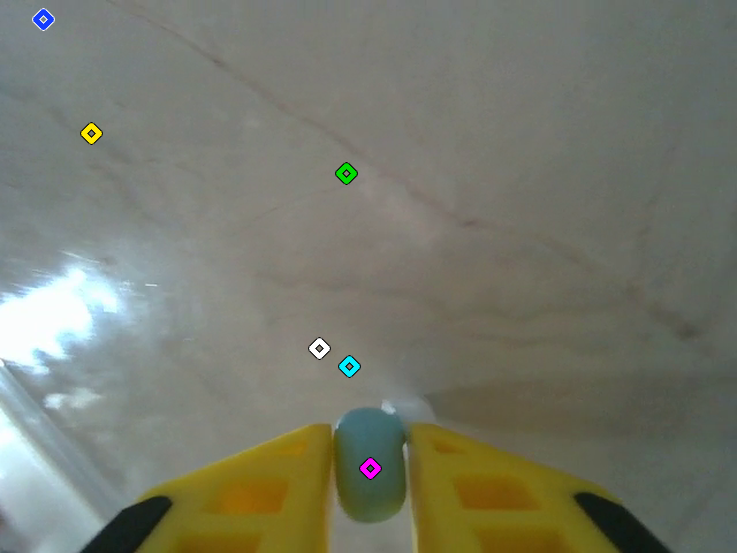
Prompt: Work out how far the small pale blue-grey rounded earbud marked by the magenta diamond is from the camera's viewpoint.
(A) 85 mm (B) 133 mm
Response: A

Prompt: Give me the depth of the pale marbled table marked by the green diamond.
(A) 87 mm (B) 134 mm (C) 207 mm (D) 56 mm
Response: A

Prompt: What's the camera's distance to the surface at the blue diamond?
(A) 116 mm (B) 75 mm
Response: A

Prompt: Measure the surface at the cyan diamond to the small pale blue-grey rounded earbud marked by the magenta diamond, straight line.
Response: 28 mm

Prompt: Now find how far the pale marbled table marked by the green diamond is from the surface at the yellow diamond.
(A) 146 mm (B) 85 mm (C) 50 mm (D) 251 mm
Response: B

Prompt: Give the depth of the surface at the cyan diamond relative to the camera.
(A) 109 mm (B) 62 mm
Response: A

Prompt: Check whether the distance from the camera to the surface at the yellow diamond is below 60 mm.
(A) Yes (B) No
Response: B

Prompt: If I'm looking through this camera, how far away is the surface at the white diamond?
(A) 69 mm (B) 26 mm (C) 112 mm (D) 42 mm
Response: C

